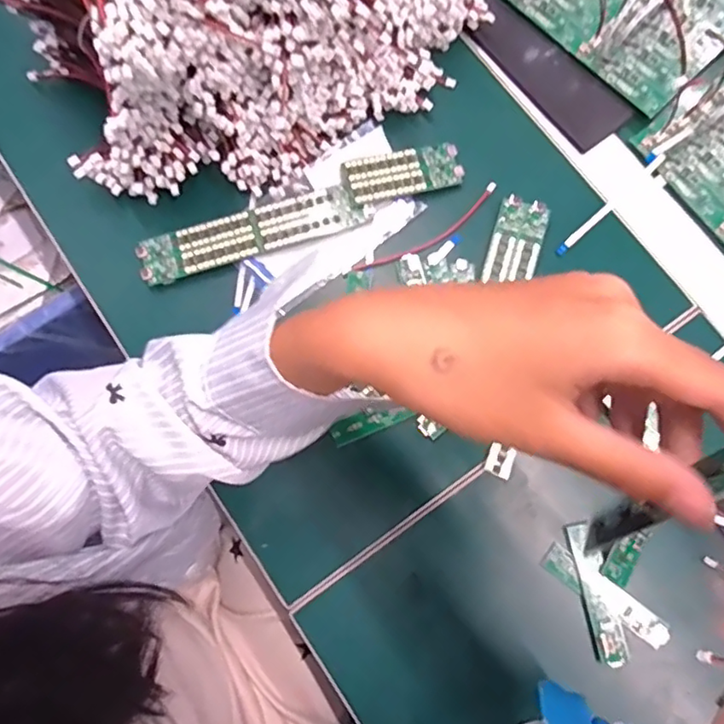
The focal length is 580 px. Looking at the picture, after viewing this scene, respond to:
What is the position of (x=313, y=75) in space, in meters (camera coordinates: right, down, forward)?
(-0.032, -0.192, 0.389)

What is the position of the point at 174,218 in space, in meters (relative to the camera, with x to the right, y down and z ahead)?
(-0.138, -0.106, 0.432)

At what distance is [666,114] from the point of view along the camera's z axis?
42.4 centimetres

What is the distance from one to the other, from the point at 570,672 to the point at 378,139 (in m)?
0.381

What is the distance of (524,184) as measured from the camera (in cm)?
42.6

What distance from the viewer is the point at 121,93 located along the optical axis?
353mm

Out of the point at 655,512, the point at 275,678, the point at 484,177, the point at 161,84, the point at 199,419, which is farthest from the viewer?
the point at 275,678

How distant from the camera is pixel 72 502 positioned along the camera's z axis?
266 mm

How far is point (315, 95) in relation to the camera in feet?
1.330

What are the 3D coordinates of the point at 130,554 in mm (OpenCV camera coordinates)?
(-115, 96, 293)

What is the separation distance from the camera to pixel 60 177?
0.413 metres

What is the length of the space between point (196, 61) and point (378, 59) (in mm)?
127

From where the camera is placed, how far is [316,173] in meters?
0.423

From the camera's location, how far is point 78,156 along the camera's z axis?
0.406 metres

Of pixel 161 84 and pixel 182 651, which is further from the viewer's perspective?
pixel 182 651

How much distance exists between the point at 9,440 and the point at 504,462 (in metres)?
0.283

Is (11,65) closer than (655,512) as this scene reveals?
No

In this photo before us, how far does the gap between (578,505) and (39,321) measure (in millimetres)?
519

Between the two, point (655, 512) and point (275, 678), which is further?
point (275, 678)

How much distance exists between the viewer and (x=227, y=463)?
0.303 meters

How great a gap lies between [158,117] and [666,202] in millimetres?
362

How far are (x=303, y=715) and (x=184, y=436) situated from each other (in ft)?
0.978

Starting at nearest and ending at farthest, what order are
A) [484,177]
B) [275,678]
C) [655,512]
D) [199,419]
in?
1. [655,512]
2. [199,419]
3. [484,177]
4. [275,678]
